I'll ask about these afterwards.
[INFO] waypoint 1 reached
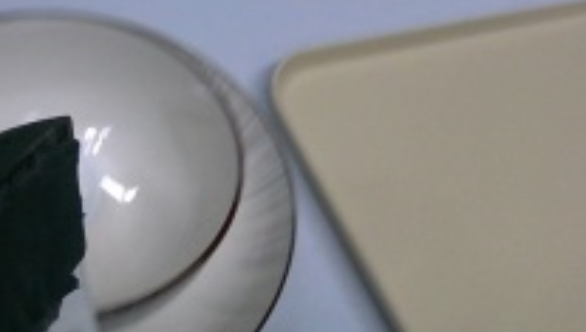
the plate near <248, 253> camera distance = 25 centimeters
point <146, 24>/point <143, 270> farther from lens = point <146, 24>
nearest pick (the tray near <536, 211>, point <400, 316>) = point <400, 316>
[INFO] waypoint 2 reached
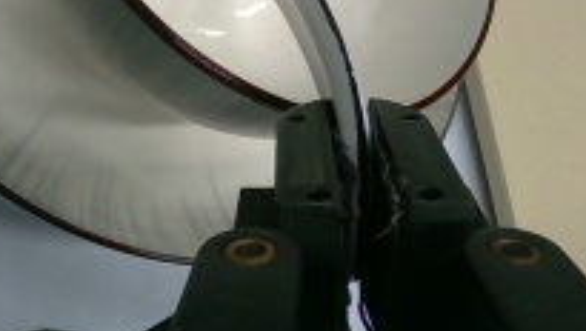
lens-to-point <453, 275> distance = 8 centimeters
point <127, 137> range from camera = 15 centimeters
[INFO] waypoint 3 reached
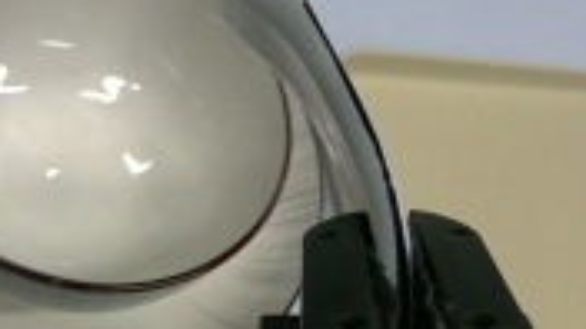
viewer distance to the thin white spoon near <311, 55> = 10 centimeters
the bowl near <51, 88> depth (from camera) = 24 centimeters
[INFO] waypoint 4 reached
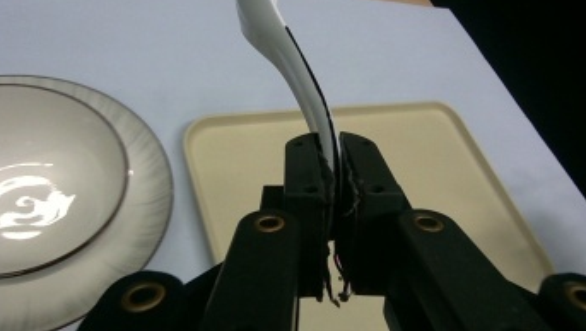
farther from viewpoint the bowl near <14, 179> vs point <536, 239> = point <536, 239>
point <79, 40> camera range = 33 centimeters
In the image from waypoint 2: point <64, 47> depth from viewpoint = 15 centimeters
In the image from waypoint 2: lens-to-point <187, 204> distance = 15 centimeters
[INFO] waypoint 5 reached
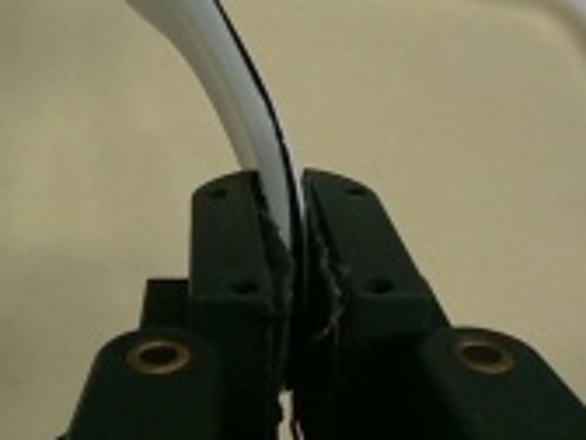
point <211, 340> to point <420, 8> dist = 28 centimeters
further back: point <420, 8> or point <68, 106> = point <420, 8>
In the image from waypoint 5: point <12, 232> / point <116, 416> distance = 13 centimeters
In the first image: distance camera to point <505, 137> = 36 centimeters
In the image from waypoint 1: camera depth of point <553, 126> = 37 centimeters
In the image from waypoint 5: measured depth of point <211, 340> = 8 centimeters
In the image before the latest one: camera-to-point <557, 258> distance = 46 centimeters
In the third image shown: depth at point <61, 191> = 24 centimeters
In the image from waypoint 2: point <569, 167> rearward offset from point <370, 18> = 11 centimeters
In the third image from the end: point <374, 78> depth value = 35 centimeters
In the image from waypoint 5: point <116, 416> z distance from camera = 6 centimeters
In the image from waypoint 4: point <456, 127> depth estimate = 51 centimeters
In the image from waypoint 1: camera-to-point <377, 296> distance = 27 centimeters
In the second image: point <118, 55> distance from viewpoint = 12 centimeters
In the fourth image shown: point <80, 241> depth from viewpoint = 24 centimeters
